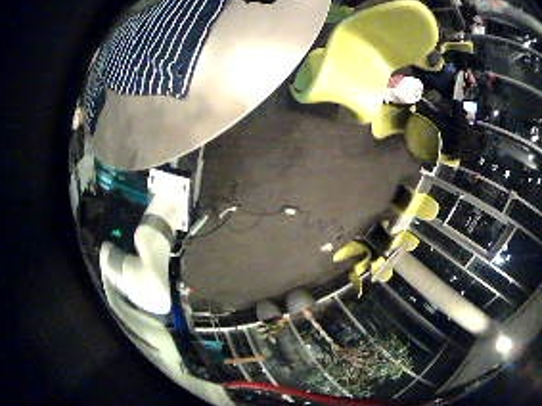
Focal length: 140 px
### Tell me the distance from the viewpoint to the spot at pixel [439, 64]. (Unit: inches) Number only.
10.9

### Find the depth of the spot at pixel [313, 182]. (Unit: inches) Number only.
53.2

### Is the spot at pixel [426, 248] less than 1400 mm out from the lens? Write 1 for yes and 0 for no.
0

